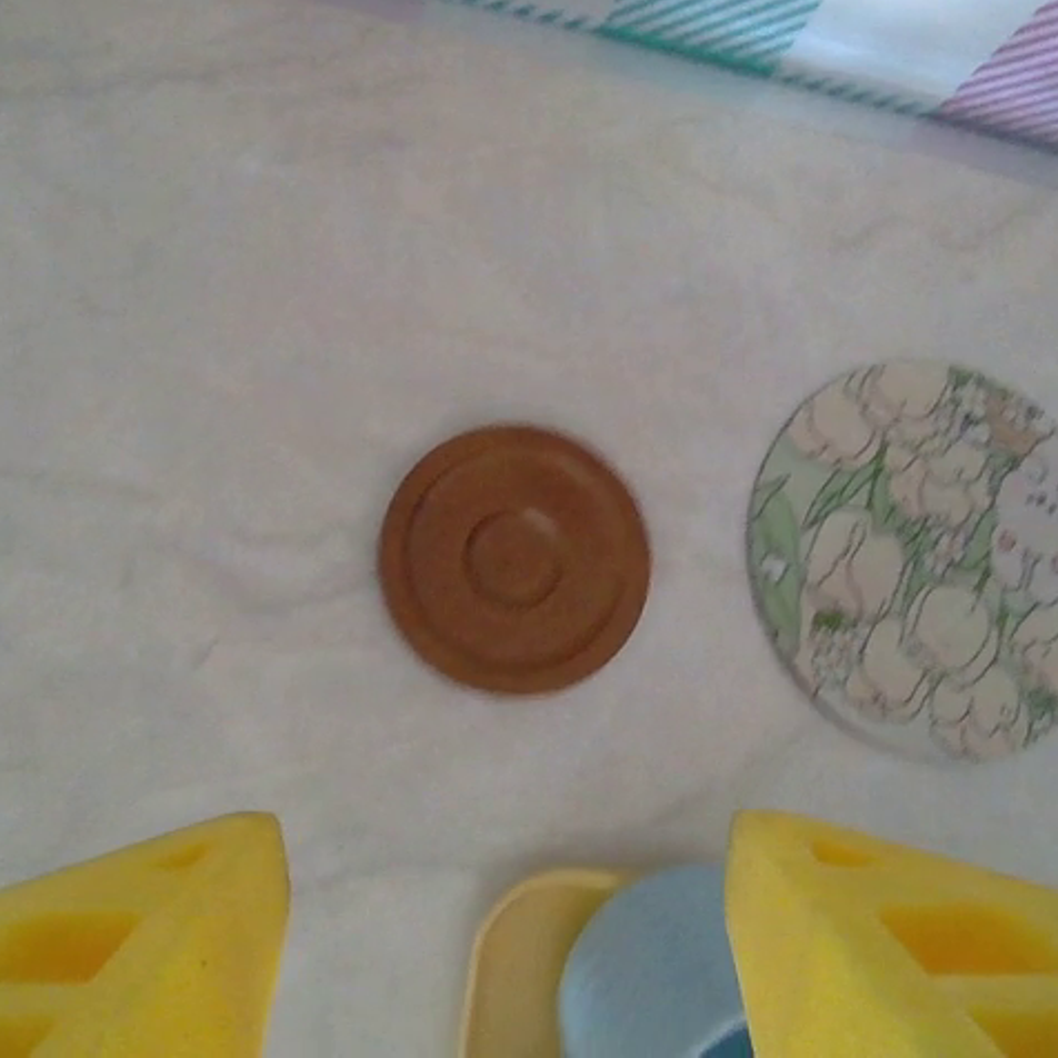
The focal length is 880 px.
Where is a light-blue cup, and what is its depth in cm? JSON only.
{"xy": [647, 979], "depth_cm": 27.6}
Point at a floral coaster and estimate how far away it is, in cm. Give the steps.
Location: (934, 547)
Endpoints: (934, 363), (934, 756)
Size in the image = 756 − 363 = 393 px
Real size ≈ 17.7 cm
Distance = focal length × real size / size in the image = 880 × 17.7 / 393 = 39.6 cm
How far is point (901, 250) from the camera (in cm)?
40.9
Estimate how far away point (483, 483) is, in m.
0.348
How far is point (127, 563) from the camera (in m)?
0.331
